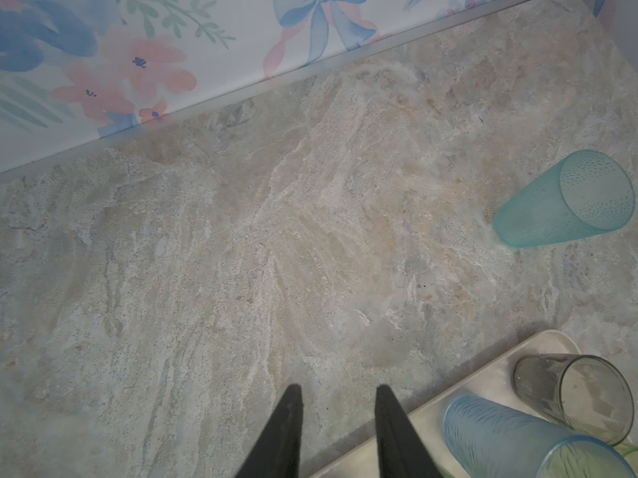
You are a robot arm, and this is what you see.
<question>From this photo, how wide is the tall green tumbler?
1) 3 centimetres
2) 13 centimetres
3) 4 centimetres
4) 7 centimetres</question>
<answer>4)</answer>
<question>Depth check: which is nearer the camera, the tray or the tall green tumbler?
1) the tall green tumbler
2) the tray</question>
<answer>1)</answer>
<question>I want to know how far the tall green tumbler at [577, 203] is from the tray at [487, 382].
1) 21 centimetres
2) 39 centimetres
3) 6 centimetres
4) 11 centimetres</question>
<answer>1)</answer>
